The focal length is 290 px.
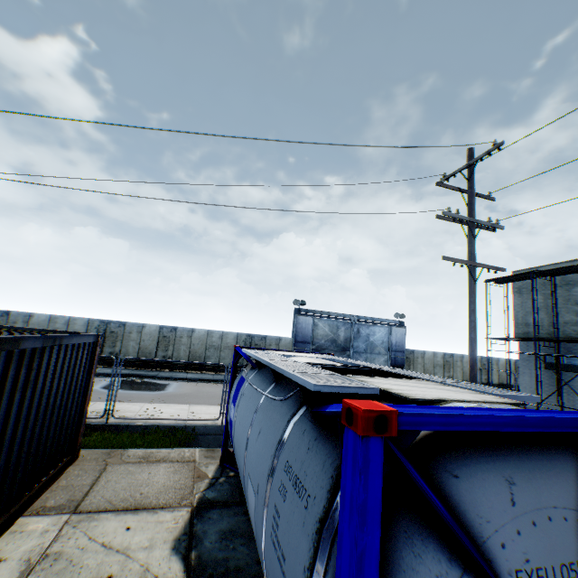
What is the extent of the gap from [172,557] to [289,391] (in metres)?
3.11

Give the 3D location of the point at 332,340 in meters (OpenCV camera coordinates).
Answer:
(4.03, 4.70, 26.61)

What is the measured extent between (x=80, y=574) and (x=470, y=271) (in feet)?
34.2

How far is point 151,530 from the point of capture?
15.8 feet

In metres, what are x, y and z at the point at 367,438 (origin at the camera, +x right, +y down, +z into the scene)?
(0.41, 0.78, 1.51)

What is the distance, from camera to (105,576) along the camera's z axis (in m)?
3.86

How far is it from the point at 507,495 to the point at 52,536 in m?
6.21

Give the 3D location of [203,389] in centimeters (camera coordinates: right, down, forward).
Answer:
(-519, 612, 1756)

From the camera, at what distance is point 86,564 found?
401 cm

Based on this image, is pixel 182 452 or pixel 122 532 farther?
pixel 182 452

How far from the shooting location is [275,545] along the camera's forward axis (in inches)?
101

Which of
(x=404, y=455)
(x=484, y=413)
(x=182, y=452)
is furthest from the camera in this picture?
(x=182, y=452)

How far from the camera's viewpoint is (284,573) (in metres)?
2.29

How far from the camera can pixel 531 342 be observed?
66.8 feet

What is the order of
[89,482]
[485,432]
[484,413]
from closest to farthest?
[484,413]
[485,432]
[89,482]

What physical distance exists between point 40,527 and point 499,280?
2580 centimetres

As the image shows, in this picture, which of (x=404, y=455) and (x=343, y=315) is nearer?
(x=404, y=455)

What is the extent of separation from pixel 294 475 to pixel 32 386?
15.5ft

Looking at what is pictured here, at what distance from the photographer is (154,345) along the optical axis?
22500 mm

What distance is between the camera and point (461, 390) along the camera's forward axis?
314 centimetres

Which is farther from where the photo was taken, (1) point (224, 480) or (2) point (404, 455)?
(1) point (224, 480)

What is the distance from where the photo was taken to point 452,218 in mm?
8992

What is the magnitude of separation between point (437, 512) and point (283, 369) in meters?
2.08
